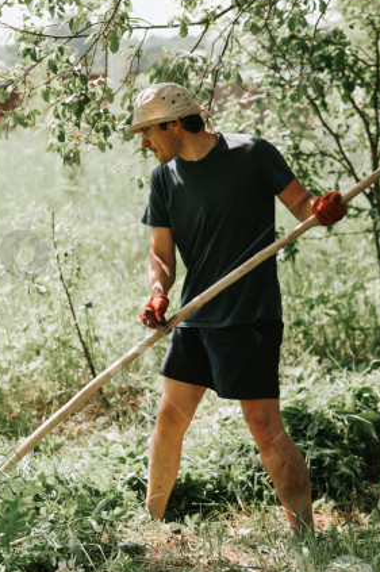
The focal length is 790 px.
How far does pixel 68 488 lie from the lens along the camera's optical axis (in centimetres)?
356

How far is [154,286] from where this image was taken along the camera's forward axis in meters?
3.62

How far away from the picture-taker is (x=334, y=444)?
4.11m

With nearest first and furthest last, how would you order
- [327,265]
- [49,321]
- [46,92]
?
1. [46,92]
2. [49,321]
3. [327,265]

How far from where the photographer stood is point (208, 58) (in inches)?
167

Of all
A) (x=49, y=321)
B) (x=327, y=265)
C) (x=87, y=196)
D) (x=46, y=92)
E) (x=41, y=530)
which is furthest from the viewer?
(x=87, y=196)

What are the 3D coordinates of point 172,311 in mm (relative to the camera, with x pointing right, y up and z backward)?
(-135, -199, -6136)

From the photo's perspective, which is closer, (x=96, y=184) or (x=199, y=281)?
(x=199, y=281)

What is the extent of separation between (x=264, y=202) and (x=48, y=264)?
2.50m

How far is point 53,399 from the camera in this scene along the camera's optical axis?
17.5ft

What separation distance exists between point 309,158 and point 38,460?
2831 millimetres

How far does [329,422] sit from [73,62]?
224cm

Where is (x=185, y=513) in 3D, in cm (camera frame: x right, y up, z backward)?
(-2, -111, -387)

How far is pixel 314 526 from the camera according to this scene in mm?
3265

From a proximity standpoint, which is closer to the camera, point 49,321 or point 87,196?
point 49,321

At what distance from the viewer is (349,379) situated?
4802 mm

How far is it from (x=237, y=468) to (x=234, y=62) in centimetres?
230

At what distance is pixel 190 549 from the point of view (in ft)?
10.9

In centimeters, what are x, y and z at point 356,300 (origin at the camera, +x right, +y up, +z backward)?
(129, -12, -612)

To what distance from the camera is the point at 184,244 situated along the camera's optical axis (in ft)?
11.6

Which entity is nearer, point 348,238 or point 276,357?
point 276,357

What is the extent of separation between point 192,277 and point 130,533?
116 cm

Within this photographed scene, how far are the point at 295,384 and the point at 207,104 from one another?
1703mm
